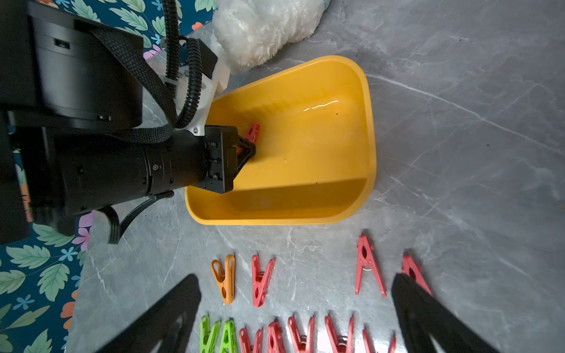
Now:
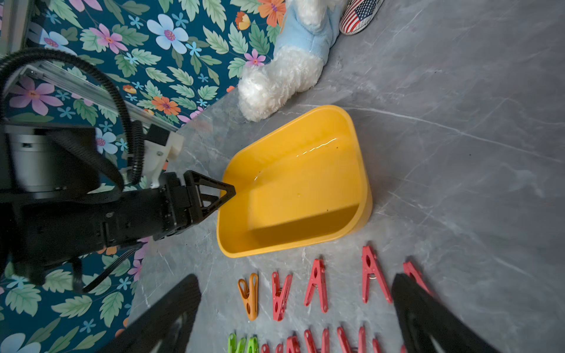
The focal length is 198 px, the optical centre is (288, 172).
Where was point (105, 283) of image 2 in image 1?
[42, 255]
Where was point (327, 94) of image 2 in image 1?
[325, 50]
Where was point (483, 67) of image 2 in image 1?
[517, 41]
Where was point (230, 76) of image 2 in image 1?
[198, 8]
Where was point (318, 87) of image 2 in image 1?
[314, 40]
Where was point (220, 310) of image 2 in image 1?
hidden
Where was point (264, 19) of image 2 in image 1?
out of view
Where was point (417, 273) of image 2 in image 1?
[417, 268]
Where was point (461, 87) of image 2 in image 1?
[488, 63]
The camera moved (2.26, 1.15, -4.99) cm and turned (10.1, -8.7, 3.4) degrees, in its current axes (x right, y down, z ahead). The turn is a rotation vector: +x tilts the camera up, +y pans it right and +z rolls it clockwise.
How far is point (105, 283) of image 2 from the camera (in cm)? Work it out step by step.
Same point in image 1: (42, 255)
Lens distortion: small, but non-square pixels can throw off triangulation
Depth by eye ≈ 56.1 cm
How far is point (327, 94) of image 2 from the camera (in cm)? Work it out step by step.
Same point in image 1: (325, 50)
Lens distortion: small, but non-square pixels can throw off triangulation
Depth by eye ≈ 35.3 cm
